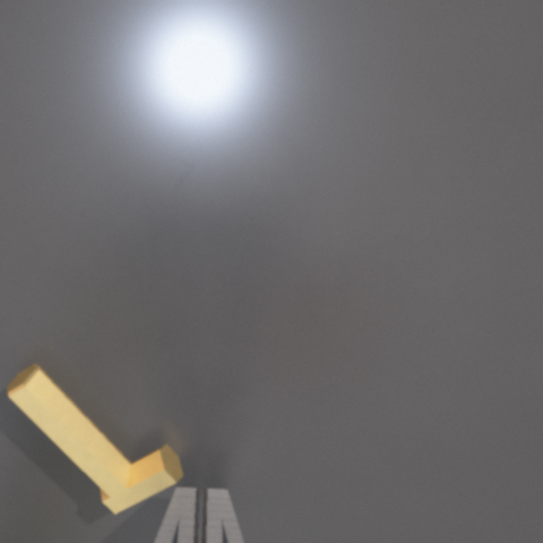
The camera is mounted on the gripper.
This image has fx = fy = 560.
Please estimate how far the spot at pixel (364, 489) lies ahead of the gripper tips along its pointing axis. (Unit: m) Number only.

0.007

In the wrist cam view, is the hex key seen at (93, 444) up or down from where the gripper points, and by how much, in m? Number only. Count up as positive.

0.019

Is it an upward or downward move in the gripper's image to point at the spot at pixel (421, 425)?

up

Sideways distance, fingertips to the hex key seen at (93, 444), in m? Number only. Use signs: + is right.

-0.022

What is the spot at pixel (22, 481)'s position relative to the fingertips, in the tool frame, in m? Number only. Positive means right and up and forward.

[-0.041, 0.003, 0.006]

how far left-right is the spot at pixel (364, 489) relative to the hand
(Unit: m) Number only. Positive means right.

0.037

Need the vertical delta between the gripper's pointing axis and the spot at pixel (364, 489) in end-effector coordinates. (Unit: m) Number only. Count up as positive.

0.002

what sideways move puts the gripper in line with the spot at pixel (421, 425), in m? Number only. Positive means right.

0.047

